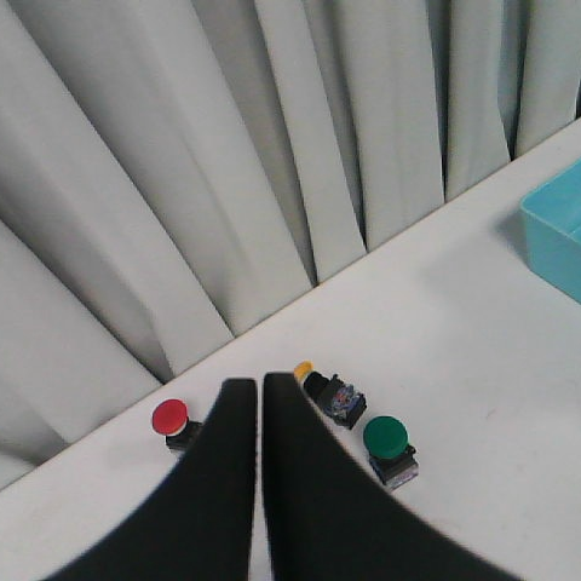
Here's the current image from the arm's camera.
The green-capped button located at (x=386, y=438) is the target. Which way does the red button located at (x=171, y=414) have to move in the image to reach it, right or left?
right
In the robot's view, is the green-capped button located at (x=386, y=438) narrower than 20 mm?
no
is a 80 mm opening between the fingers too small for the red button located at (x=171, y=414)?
no
